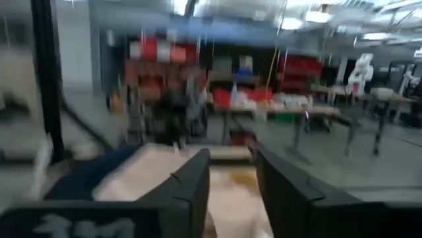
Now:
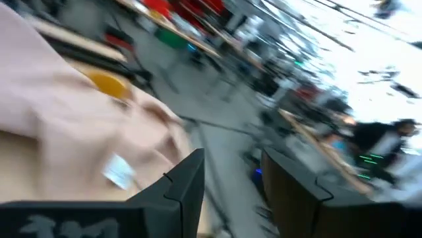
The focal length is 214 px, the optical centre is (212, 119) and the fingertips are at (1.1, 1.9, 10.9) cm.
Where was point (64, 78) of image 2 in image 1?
[216, 184]
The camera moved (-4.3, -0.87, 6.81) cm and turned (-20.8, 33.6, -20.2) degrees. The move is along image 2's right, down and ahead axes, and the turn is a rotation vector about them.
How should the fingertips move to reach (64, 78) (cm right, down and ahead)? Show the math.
In image 1: (216, 184)
Lens distortion: small
Without the rotation = (216, 184) rotated by (20.8, -33.6, 20.2) degrees = (66, 80)
Shift in x = 66 − 64 = 2 px, too small to triangulate
Depth by eye ≈ 24.6 cm
Right of the camera = (x − centre x) × depth / focal length = (64 − 212) × 24.6 / 214 = -17.0 cm
Down from the camera = (y − centre y) × depth / focal length = (78 − 119) × 24.6 / 214 = -4.7 cm
From the fingertips = (right, down, depth) − fingertips = (-17.0, -4.7, 24.6) − (1.1, 1.9, 10.9) = (-18.1, -6.6, 13.7) cm
Would the fingertips close on that exact spot? no
